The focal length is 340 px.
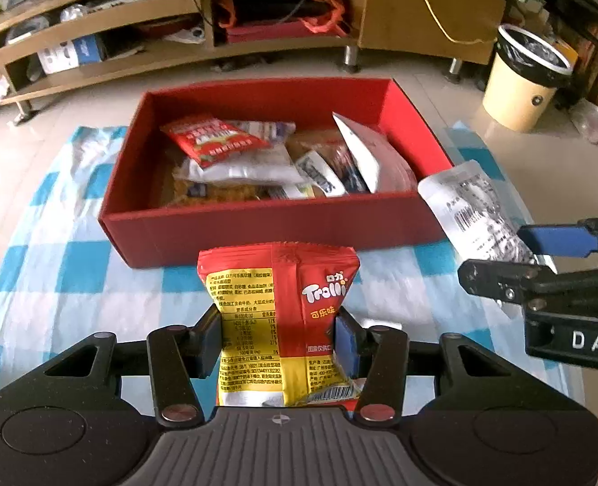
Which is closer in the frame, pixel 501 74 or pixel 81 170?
pixel 81 170

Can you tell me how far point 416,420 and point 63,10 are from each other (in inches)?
42.16

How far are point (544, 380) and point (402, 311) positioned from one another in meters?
0.16

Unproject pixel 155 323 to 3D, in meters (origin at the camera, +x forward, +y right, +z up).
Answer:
(0.241, -0.112, -0.063)

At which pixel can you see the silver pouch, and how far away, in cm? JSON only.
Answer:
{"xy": [474, 211], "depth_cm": 16.1}

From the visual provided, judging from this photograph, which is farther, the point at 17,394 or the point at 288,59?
the point at 288,59

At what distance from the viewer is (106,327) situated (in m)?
0.23

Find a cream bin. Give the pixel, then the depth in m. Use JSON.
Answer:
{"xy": [524, 81], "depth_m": 0.709}

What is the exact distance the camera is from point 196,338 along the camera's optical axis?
0.349 feet

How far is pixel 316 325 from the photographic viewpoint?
0.14 meters

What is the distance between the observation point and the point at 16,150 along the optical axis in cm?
74.6

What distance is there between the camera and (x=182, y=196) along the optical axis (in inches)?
10.32

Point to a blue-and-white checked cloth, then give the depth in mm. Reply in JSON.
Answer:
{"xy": [57, 265], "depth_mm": 260}

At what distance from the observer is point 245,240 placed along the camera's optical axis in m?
0.25

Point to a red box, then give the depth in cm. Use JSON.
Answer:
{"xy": [272, 229], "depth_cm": 24.4}

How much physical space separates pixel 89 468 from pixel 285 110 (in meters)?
0.37

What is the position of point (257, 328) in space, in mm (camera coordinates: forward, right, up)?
(139, -17, -36)

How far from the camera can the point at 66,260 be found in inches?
10.36

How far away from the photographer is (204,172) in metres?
0.26

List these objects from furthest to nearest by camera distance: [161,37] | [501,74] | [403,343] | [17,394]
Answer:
[161,37] > [501,74] > [403,343] > [17,394]

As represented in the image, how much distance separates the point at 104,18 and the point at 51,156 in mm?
408
